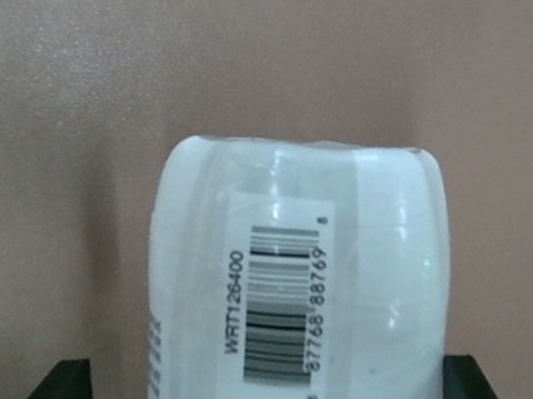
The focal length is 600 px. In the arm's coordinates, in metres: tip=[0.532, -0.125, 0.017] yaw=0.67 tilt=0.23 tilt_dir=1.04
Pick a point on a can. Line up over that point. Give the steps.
Can: at (299, 318)
Where the gripper would land: (267, 367)
Offset right in the picture ≈ 0.000 m
Offset up in the picture ≈ 0.028 m
Picture right, in the arm's axes = (cos(yaw), sin(yaw)) = (cos(0.67), sin(0.67)) = (0.784, 0.621)
Picture up, in the arm's axes = (-sin(yaw), cos(yaw)) = (-0.621, 0.784)
Move = offset right * picture right + offset up * picture up = 0.000 * (0.784, 0.621) + 0.028 * (-0.621, 0.784) = (-0.017, 0.022) m
Goal = tip + move = (0.532, -0.125) + (-0.017, 0.022) = (0.515, -0.103) m
Length of the move = sqrt((-0.017)^2 + 0.022^2) = 0.028 m
Lined up to begin with (within 0.02 m)? 0.028 >= 0.02, so no
